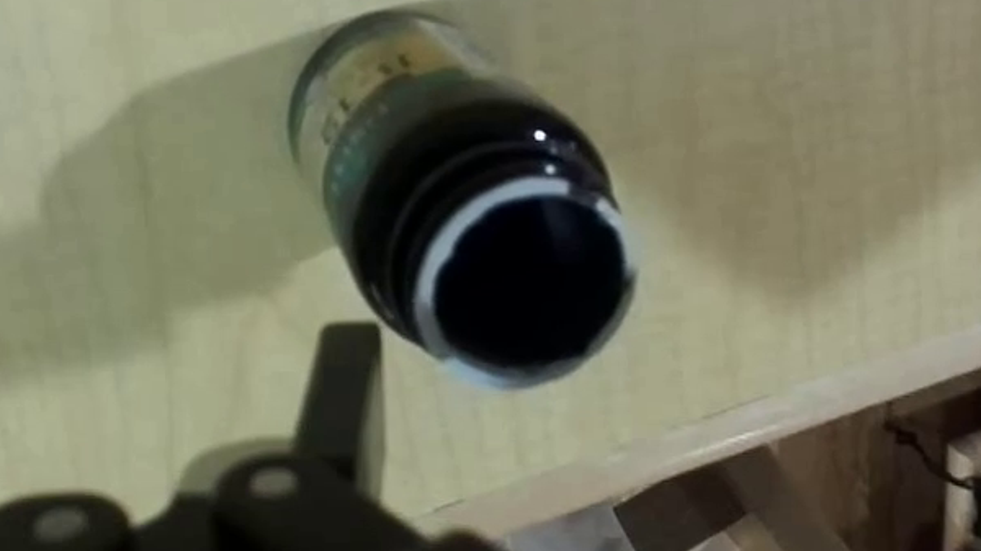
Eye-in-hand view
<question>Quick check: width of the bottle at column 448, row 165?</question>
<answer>4.5 cm</answer>
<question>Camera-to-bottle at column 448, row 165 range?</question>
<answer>19.1 cm</answer>
